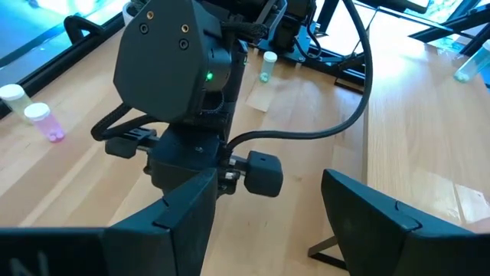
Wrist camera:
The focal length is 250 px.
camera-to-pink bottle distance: 33.3 centimetres
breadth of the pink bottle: 2.6 centimetres
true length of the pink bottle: 6.4 centimetres
